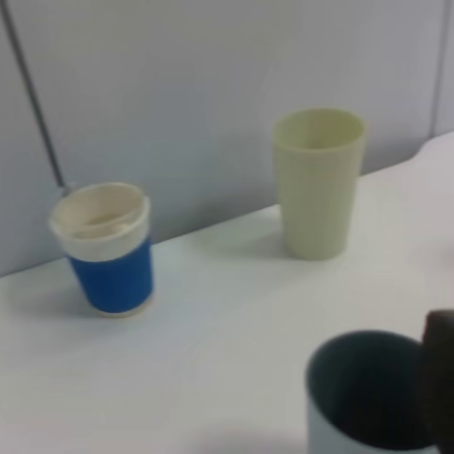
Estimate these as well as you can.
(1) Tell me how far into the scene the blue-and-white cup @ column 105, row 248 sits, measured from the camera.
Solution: 46.2cm
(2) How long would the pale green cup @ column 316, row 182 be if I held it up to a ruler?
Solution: 13.9cm
